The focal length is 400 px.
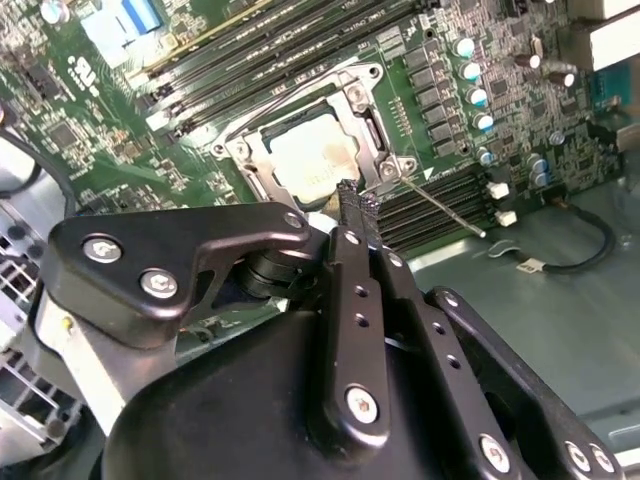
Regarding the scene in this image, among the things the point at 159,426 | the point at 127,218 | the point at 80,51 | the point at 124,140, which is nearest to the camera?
the point at 159,426

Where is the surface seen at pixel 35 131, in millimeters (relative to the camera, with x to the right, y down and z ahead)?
(-157, -59, 217)

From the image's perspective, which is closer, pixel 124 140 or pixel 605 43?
pixel 605 43

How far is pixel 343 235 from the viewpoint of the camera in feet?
0.396

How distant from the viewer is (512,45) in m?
0.198

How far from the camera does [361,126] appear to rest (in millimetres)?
212

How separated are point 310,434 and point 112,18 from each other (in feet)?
0.680

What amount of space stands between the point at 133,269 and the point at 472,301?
0.191m

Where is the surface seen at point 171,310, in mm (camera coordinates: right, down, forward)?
(-25, 13, 68)

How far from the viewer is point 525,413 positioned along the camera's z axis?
0.089 meters

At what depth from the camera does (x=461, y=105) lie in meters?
0.213

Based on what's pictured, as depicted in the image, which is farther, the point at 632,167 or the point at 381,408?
the point at 632,167

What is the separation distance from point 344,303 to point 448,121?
6.52 inches

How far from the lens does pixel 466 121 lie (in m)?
0.217

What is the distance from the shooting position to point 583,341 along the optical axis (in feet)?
0.565

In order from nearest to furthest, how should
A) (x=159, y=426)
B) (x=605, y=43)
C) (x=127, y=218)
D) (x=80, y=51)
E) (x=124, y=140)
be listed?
(x=159, y=426)
(x=127, y=218)
(x=605, y=43)
(x=80, y=51)
(x=124, y=140)

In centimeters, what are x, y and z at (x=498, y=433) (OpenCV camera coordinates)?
(3.2, 3.5, 6.9)

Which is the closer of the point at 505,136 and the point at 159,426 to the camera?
the point at 159,426

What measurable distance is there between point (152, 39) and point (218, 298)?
158 mm

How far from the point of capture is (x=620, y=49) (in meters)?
0.173

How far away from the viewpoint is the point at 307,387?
7.0cm

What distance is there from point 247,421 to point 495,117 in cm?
21.3

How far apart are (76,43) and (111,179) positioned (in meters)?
0.073
